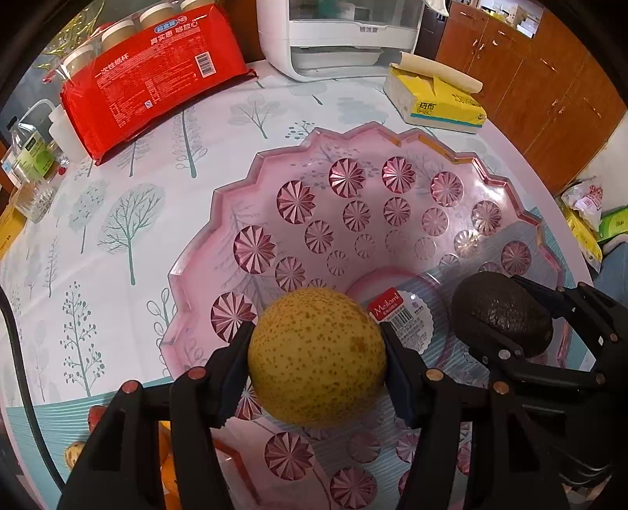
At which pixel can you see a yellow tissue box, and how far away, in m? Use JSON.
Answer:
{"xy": [435, 98], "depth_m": 0.223}

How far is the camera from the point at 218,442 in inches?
3.24

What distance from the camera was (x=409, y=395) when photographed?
67 millimetres

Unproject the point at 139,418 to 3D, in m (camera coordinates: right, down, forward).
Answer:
(-0.054, 0.047, 0.049)

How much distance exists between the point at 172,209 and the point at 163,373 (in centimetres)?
15.2

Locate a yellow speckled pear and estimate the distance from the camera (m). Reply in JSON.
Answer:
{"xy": [316, 355], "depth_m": 0.081}

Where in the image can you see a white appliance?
(337,35)

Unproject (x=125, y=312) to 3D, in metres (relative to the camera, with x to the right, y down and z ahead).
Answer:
(-0.167, 0.042, 0.165)

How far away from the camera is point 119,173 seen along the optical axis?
0.750 ft

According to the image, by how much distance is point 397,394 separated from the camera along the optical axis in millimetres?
77

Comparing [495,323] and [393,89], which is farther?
[393,89]

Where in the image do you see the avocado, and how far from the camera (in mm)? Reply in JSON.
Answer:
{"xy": [502, 309], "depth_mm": 104}

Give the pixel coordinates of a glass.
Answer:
(35,200)

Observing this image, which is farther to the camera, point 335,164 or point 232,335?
point 335,164

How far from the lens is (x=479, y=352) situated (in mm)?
107

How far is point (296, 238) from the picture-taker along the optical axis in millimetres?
160

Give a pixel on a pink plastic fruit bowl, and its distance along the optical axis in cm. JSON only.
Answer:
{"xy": [245, 184], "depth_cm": 13.4}

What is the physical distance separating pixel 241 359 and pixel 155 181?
0.24m

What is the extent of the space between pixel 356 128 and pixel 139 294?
225 millimetres

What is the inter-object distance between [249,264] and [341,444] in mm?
123

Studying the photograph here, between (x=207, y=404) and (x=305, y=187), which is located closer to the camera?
(x=207, y=404)

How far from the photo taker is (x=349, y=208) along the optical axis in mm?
173

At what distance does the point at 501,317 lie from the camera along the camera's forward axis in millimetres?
102
